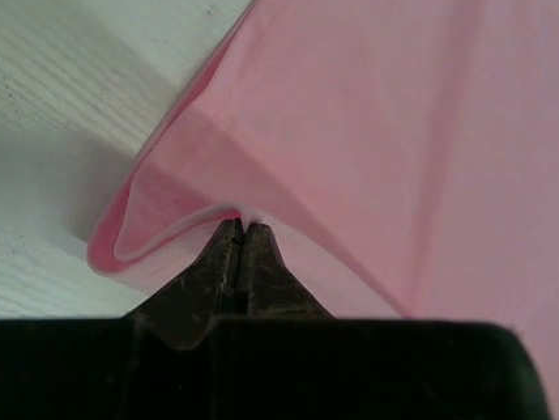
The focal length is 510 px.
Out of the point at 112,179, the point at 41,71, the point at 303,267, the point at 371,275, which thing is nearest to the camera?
the point at 41,71

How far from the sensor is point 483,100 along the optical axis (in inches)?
13.50

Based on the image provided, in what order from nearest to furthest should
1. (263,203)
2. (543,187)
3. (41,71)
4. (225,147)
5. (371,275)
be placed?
(41,71)
(225,147)
(263,203)
(371,275)
(543,187)

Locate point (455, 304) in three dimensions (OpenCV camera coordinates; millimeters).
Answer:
(130, 69, 388)

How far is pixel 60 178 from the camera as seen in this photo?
19.1 cm

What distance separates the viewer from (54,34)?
0.577 feet

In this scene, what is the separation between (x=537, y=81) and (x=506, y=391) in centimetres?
40.5

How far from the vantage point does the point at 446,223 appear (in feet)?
1.155

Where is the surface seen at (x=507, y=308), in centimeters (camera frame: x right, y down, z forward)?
(19.2, 8.2, 44.2)

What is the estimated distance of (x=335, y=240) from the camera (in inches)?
11.41

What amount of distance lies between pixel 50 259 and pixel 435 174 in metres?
0.236

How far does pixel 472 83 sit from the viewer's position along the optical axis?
331 millimetres

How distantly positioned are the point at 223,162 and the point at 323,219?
73 millimetres

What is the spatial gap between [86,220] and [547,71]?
13.86 inches

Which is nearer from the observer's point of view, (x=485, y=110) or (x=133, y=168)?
(x=133, y=168)

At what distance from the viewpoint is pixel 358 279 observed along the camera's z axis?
1.022ft

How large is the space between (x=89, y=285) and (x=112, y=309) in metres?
0.016

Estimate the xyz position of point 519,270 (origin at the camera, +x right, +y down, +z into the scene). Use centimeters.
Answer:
(20.1, 5.0, 43.8)

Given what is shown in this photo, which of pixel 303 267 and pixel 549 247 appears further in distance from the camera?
pixel 549 247

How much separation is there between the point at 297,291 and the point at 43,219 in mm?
135

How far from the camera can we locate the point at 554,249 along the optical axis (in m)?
0.469

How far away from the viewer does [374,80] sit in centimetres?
27.7

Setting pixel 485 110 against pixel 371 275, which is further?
pixel 485 110
